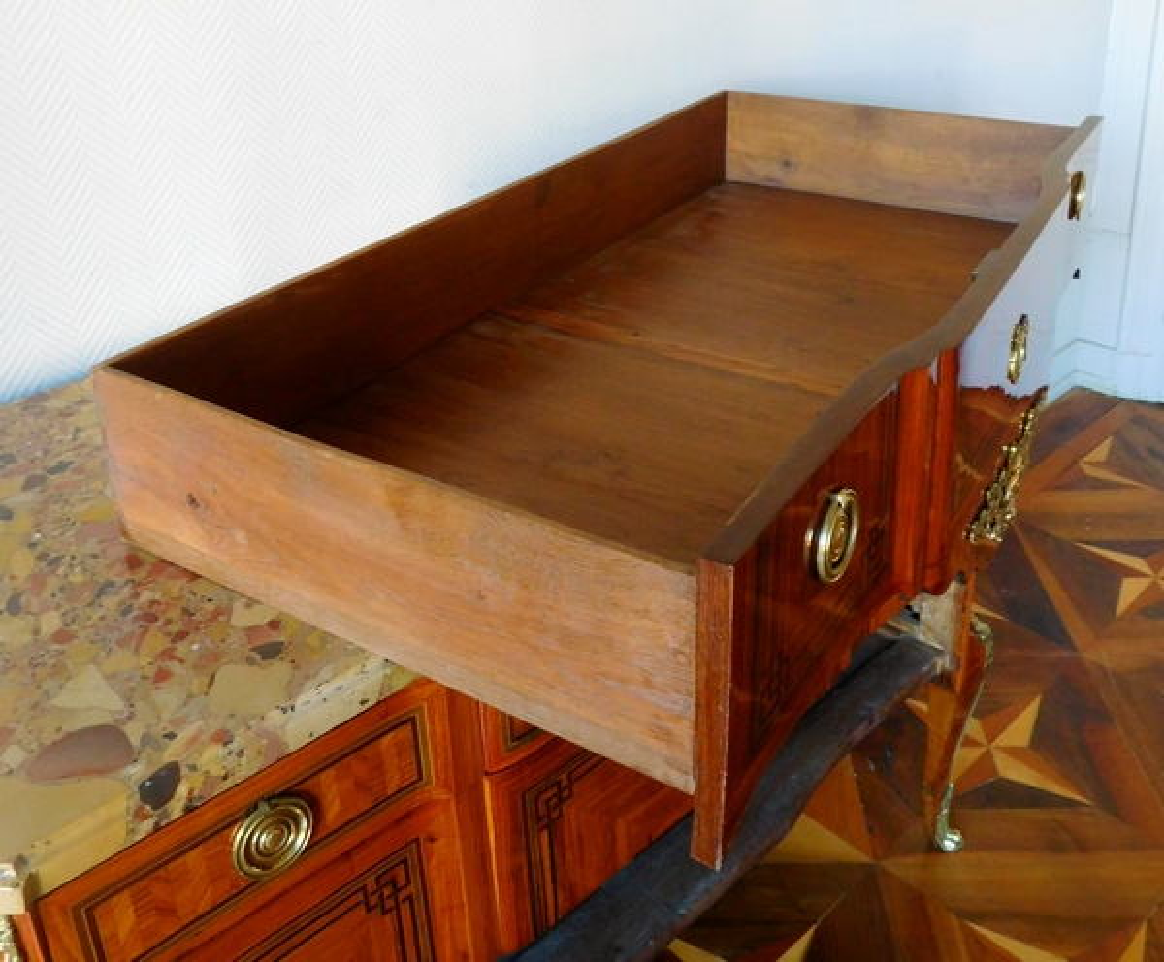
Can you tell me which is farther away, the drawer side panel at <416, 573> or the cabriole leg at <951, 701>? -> The farther one is the cabriole leg.
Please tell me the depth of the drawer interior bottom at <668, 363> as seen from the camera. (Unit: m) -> About 1.786 m from the camera.
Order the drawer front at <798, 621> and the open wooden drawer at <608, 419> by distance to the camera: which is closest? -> The drawer front is closest.
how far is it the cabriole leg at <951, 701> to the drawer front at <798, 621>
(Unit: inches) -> They're about 33.8 in apart.
